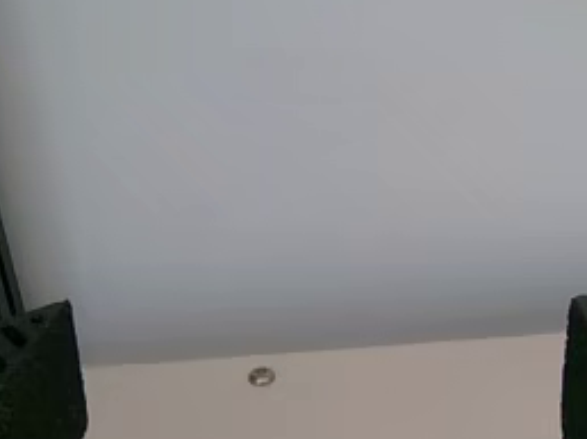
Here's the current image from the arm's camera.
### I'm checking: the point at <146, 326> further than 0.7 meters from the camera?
no

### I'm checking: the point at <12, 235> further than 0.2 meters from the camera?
yes

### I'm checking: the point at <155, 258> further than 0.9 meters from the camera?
no

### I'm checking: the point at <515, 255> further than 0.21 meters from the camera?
yes

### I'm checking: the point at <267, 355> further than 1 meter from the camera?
no

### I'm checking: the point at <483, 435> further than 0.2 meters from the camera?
yes

